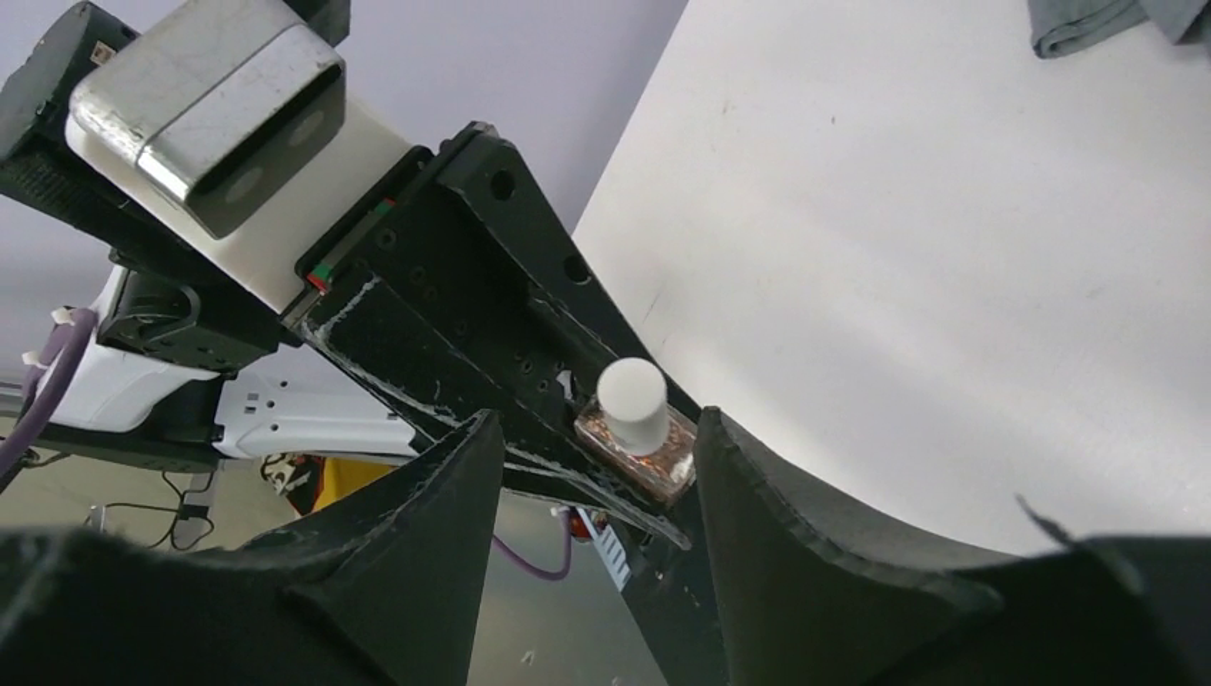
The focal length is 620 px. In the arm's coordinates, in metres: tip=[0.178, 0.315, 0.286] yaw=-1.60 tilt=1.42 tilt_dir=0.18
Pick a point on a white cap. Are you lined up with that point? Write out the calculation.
White cap: at (633, 389)
Spot straight below the gripper: (678, 439)
Error right in the picture ≈ 0.018 m, ignoring height (the point only appears left of the landing spot because of the viewpoint)
Error up in the picture ≈ 0.002 m
Picture right, in the arm's axes = (cos(yaw), sin(yaw)) = (cos(-1.60), sin(-1.60)) = (-0.029, -1.000)
Picture up, in the arm's axes = (-sin(yaw), cos(yaw)) = (1.000, -0.029)
Move = error right * picture right + error up * picture up = 0.018 * (-0.029, -1.000) + 0.002 * (1.000, -0.029) = (0.001, -0.018) m
Goal = tip + move = (0.178, 0.315) + (0.001, -0.018) = (0.179, 0.297) m
Length of the move = sqrt(0.001^2 + (-0.018)^2) = 0.018 m
Lined up (within 0.02 m)? 0.018 < 0.02, so yes
